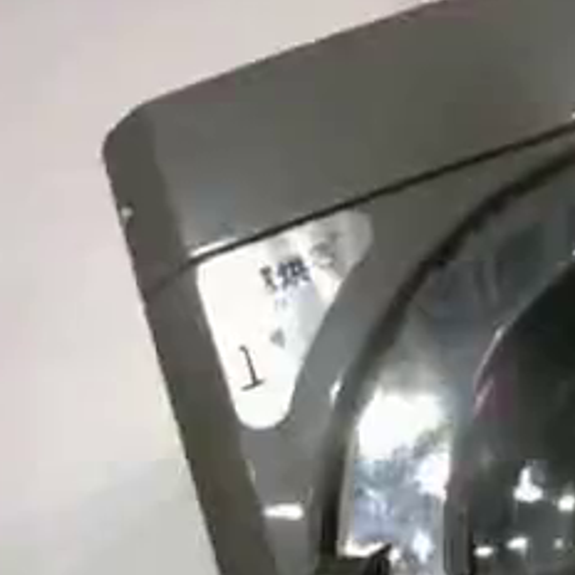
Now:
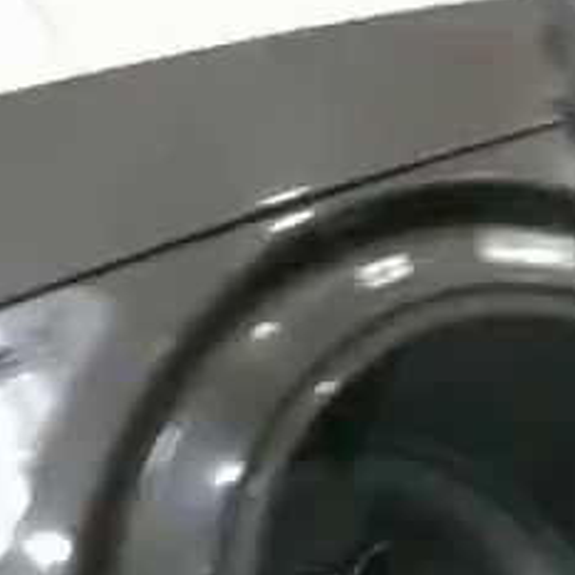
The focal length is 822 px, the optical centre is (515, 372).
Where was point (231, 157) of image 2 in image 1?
[488, 96]
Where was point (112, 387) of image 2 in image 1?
[372, 297]
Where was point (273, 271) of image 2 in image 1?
[509, 205]
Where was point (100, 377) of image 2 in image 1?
[364, 288]
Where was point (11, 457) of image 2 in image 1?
[296, 345]
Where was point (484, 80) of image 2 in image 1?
out of view
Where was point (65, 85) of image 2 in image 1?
[360, 32]
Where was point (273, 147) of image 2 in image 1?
[526, 85]
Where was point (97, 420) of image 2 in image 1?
[359, 322]
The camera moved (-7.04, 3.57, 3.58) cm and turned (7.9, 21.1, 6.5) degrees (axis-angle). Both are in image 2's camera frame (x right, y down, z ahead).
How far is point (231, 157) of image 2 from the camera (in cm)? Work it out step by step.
In image 1: (488, 96)
Lens distortion: small
Corrected for the turn = (488, 96) rotated by (-7.9, -21.1, -6.5) degrees = (146, 222)
Disparity in x = 146 − 231 = -85 px
Pixels from centre = 146 − 515 = -369 px
Depth = (focal length × move right − pixels from centre × move ahead) ÷ disparity = (822 × (-7.04) − (-369) × 3.58) ÷ (-85) = (-5786.88 − (-1321.02)) ÷ (-85) = -4465.86 ÷ (-85) = 52.5 cm
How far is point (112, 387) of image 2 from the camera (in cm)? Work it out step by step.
In image 1: (372, 297)
Lens distortion: small
Corrected for the turn = (372, 297) rotated by (-7.9, -21.1, -6.5) degrees = (20, 447)
Disparity in x = 20 − 112 = -92 px
Pixels from centre = 20 − 515 = -495 px
Depth = (focal length × move right − pixels from centre × move ahead) ÷ disparity = (822 × (-7.04) − (-495) × 3.58) ÷ (-92) = (-5786.88 − (-1772.1)) ÷ (-92) = -4014.78 ÷ (-92) = 43.6 cm
